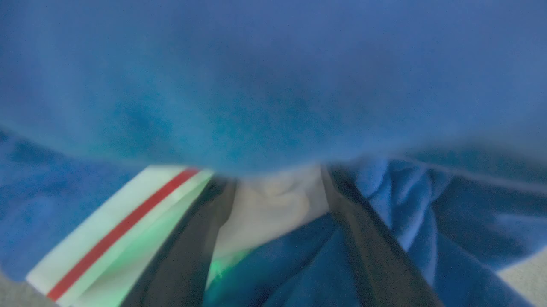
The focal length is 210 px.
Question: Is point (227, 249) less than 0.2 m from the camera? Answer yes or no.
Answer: Yes.

